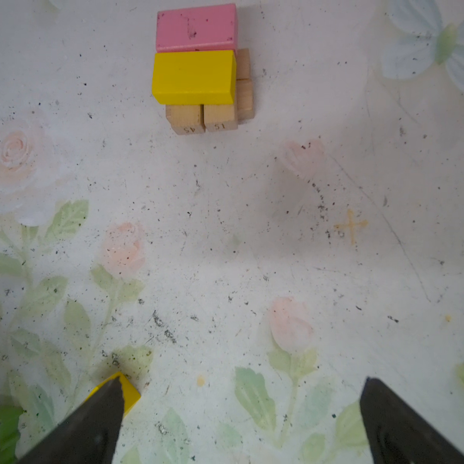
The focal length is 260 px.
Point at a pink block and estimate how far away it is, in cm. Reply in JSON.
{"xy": [202, 28], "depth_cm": 18.7}
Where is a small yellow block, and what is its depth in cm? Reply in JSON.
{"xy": [130, 392], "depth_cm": 22.3}
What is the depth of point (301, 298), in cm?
21.2
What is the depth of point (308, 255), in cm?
21.3
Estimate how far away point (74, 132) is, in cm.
25.0
